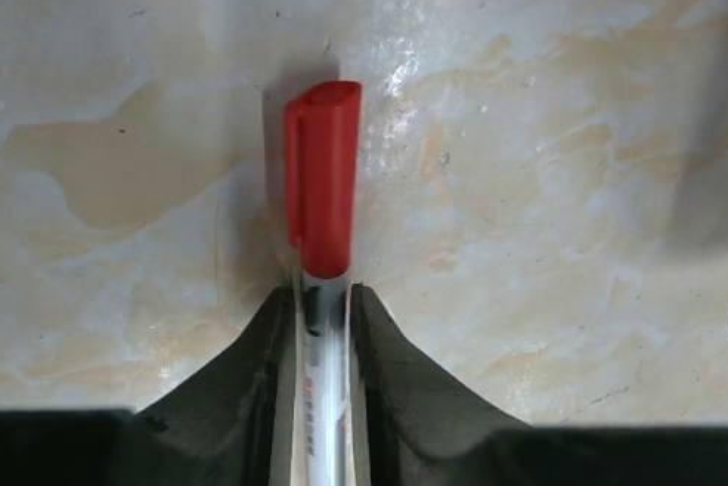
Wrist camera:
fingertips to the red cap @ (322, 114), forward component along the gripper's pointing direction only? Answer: 10 mm
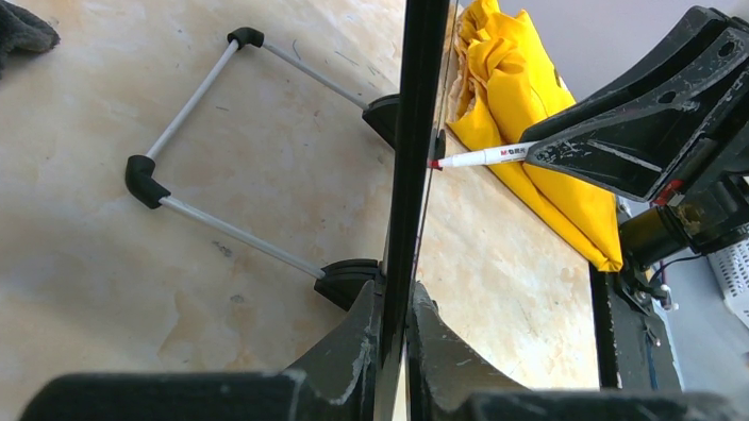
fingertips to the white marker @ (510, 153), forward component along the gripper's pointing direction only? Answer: 141 mm
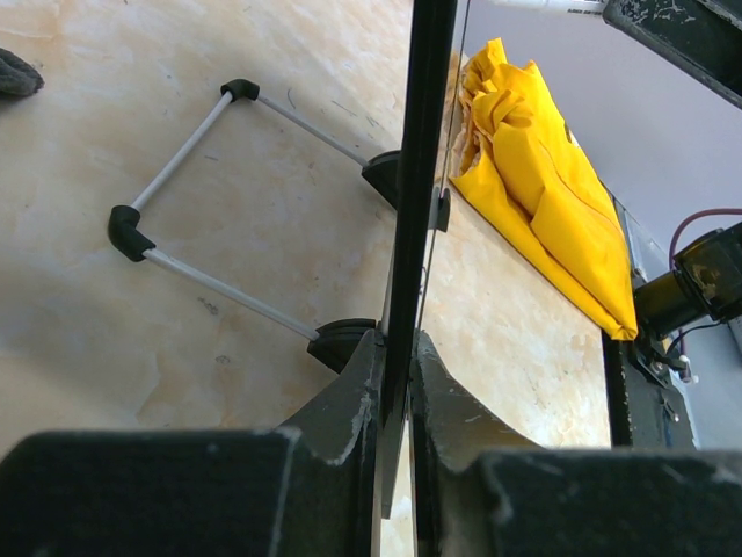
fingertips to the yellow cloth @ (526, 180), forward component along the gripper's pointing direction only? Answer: 267 mm
